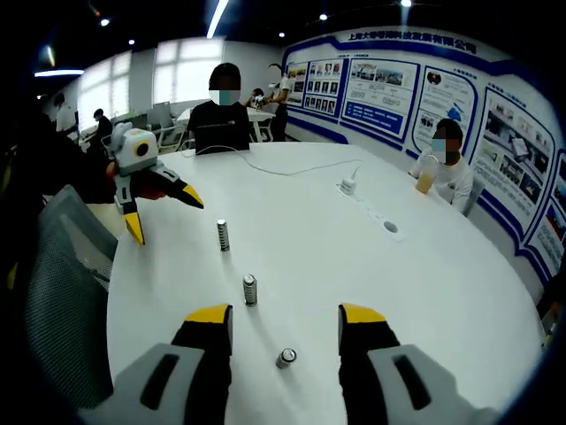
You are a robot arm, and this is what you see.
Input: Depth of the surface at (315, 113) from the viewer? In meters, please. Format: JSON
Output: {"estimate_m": 3.058}
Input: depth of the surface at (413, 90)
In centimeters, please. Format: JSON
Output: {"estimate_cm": 134.5}
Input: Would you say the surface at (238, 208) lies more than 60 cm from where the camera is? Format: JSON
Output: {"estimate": false}
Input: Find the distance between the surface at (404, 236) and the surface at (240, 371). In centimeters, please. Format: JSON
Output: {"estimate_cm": 43.2}
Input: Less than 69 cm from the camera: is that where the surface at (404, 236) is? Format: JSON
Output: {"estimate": true}
